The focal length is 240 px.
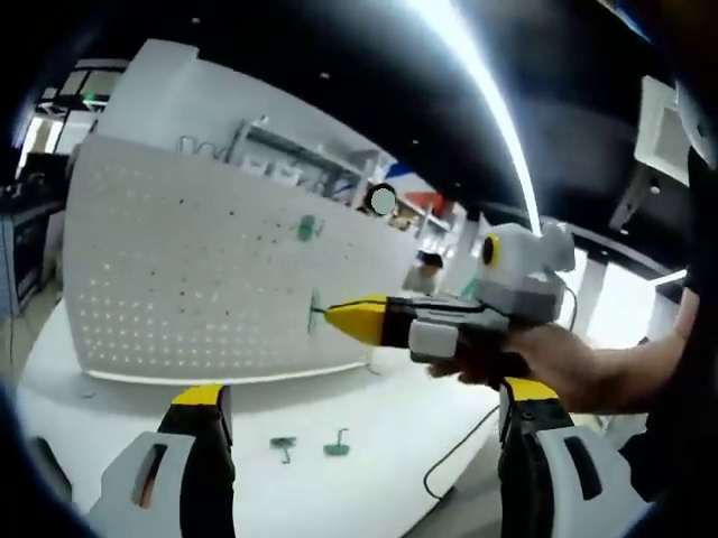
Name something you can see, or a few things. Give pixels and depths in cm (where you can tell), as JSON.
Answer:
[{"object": "table", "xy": [371, 471], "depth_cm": 28.1}, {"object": "green hook assembly", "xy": [314, 312]}, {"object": "white pegboard mounting plate", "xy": [191, 281], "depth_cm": 27.7}]

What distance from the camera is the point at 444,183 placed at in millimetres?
4196

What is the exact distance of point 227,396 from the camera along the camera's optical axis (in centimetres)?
9.4

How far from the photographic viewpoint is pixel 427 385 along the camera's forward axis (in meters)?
0.612

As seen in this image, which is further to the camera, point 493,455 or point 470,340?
point 493,455

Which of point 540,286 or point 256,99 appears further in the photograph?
point 256,99

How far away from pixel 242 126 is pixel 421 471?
10.035 ft

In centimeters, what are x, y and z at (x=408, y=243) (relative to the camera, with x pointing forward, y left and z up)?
(58.0, -11.5, 7.5)

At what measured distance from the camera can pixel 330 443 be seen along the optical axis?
0.322m

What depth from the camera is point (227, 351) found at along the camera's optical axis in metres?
0.347

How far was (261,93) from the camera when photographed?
2023 millimetres

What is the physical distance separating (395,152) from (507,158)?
1.797m

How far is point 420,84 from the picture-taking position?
6.212 ft

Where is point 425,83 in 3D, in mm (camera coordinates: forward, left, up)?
(1853, -668, 2011)

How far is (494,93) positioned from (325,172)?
7.585ft

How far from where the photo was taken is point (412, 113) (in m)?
2.461

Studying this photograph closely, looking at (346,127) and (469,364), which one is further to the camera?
(346,127)

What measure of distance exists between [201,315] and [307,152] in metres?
2.487
